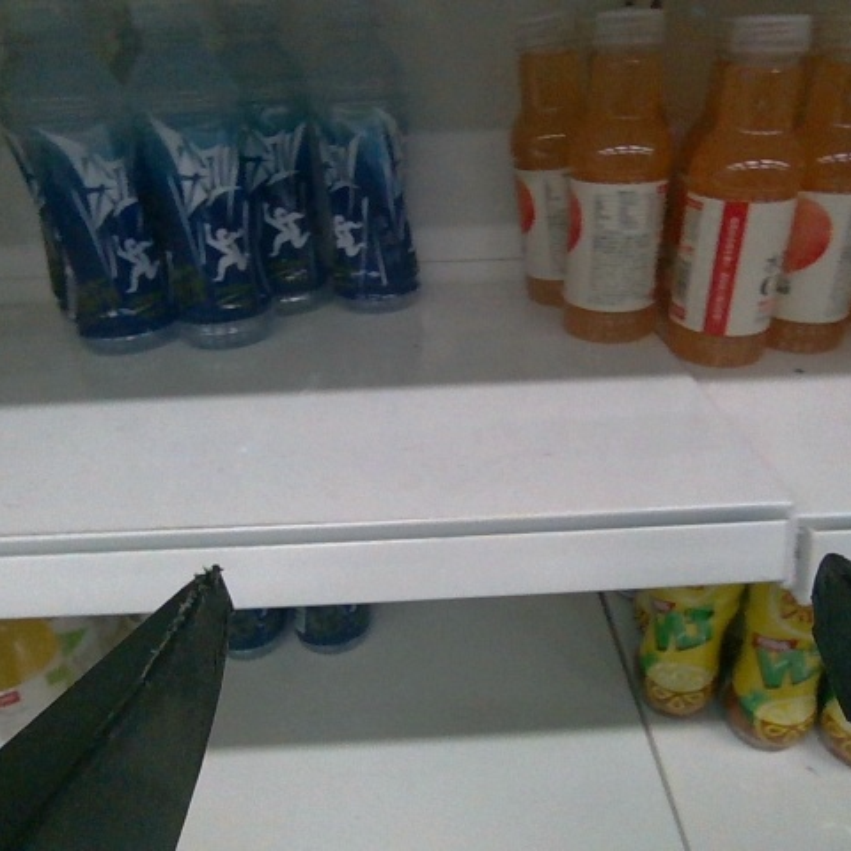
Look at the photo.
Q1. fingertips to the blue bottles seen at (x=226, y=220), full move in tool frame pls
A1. 151 mm to the left / 35 mm down / 393 mm forward

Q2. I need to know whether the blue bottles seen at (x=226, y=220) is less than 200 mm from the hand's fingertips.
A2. No

